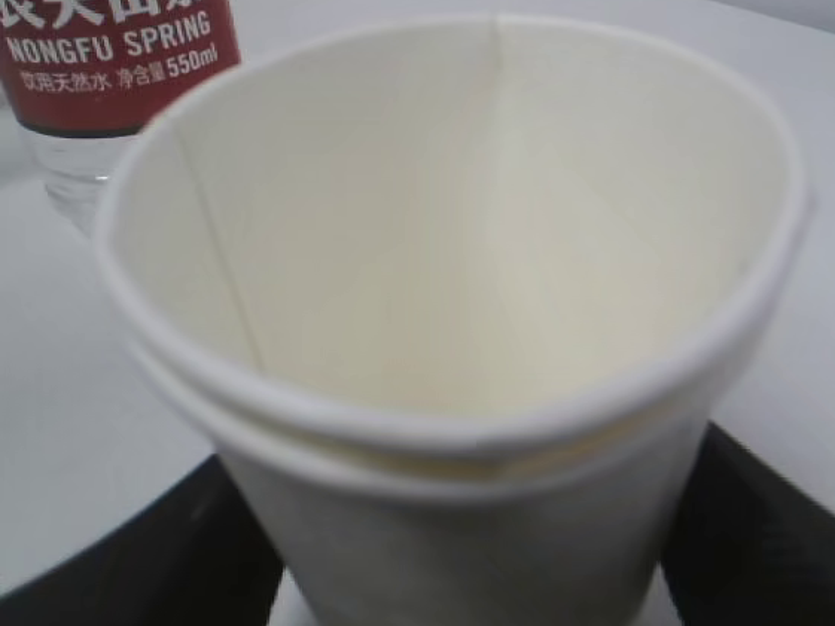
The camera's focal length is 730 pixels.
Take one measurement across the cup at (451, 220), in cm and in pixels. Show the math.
Real span ≈ 8.1 cm
Opposite edges: (300, 587), (536, 17)
Span in the image = sqrt((536 - 300)^2 + (587 - 17)^2) = 617 px
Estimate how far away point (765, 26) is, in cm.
35.4
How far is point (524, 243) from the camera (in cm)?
12.2
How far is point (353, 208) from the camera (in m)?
0.109
